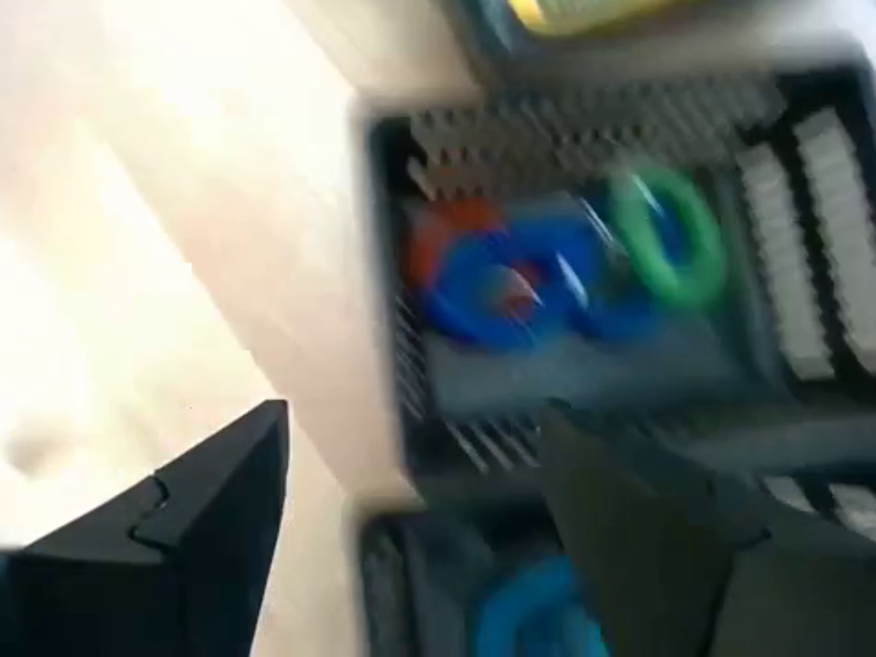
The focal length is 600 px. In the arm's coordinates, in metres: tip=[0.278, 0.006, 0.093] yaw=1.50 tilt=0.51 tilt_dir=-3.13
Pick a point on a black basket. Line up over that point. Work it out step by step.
Black basket: pixel (787, 130)
Going straight down, the gripper lands at: (412, 422)
Offset right in the image ≈ 0.129 m
Offset up in the image ≈ 0.096 m
Image right, in the arm's axes = (cos(yaw), sin(yaw)) = (cos(1.50), sin(1.50)) = (0.071, 0.997)
Image up, in the arm's axes = (-sin(yaw), cos(yaw)) = (-0.997, 0.071)
Move = offset right * image right + offset up * image up = 0.129 * (0.071, 0.997) + 0.096 * (-0.997, 0.071) = (-0.087, 0.135) m
New position = tip + move = (0.278, 0.006) + (-0.087, 0.135) = (0.191, 0.141) m
Length of the move = sqrt((-0.087)^2 + 0.135^2) = 0.161 m
Already lined up (within 0.02 m)? 0.161 >= 0.02, so no
